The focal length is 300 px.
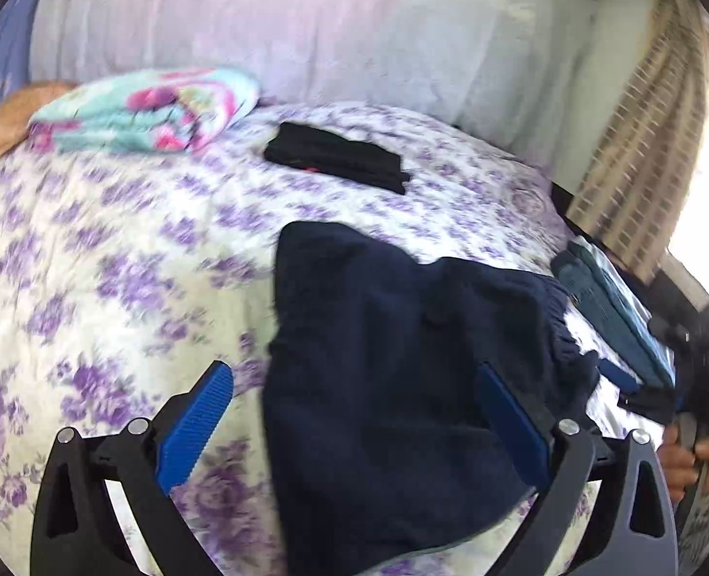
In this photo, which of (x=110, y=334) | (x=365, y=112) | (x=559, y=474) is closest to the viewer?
(x=559, y=474)

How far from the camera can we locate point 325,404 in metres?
0.142

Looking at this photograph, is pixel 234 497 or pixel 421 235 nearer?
pixel 234 497

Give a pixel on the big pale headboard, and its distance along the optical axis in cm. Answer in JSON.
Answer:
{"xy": [309, 36], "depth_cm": 58.6}

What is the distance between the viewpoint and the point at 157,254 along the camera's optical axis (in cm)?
20.9

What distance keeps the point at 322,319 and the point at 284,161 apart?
1.387ft

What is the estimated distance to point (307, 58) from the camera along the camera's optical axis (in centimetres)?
63.3

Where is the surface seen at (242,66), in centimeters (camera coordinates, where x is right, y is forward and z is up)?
(-30.5, 60.2, 60.2)

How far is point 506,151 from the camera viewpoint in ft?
2.879

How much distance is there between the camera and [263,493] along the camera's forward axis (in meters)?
0.114

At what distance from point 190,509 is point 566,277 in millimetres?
638

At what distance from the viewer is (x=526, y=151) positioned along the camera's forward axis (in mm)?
882

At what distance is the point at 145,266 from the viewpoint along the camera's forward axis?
0.191m

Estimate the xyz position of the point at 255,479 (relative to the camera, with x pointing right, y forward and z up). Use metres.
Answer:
(-0.049, 0.119, -0.095)

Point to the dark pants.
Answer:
(396, 399)

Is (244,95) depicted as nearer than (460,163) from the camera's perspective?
Yes

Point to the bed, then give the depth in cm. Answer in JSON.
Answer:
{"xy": [115, 263], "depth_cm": 17.8}

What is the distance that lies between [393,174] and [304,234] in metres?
0.438

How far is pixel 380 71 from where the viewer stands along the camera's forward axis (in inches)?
26.27

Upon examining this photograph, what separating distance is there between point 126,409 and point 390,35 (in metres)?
0.930
